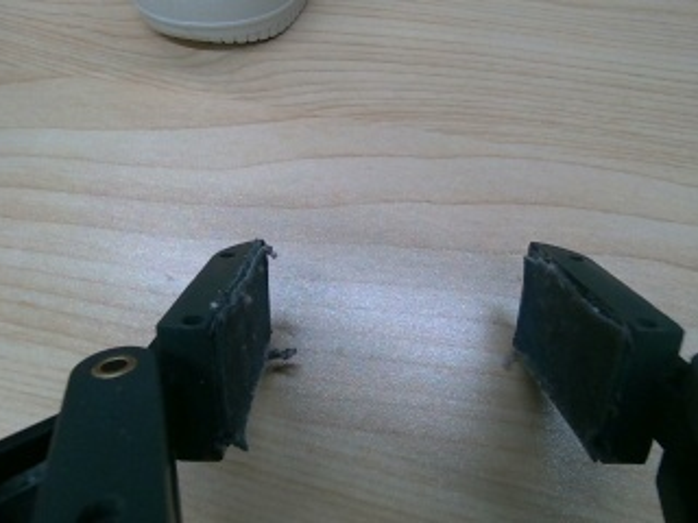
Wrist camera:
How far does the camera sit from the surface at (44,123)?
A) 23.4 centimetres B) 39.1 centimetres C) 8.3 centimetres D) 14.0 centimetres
D

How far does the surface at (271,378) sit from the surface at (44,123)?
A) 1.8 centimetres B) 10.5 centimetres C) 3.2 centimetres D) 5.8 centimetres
B

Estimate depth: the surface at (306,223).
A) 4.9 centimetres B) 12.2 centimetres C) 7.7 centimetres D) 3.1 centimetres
B

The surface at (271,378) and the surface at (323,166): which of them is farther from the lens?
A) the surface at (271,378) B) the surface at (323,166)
B

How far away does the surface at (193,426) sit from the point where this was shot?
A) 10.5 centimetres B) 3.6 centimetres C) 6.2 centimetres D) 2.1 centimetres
C

